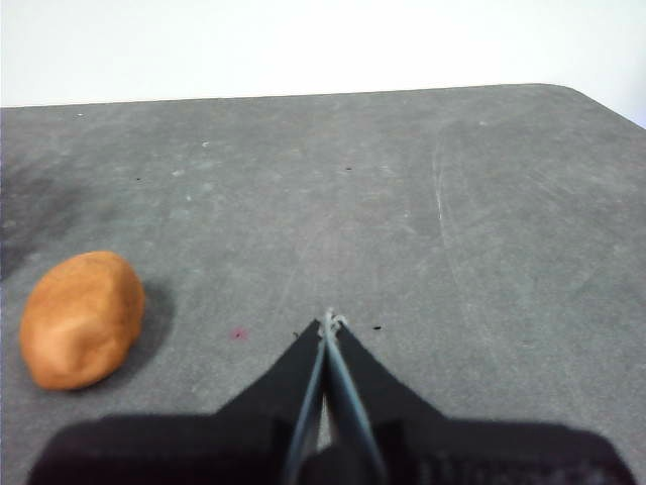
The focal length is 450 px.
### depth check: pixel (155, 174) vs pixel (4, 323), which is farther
pixel (155, 174)

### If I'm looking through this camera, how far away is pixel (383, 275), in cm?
33.8

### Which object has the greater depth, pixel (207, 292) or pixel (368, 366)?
pixel (207, 292)

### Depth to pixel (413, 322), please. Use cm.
29.7

